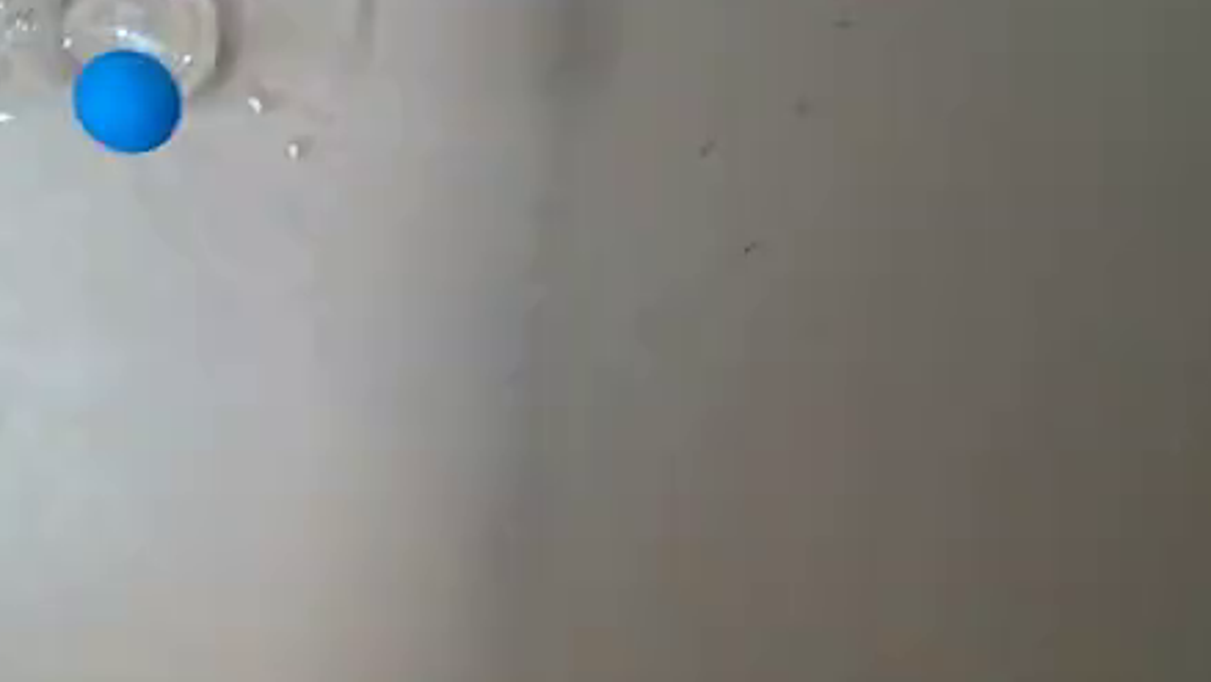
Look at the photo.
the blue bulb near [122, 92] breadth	0.03 meters
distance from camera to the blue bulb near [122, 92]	0.35 meters
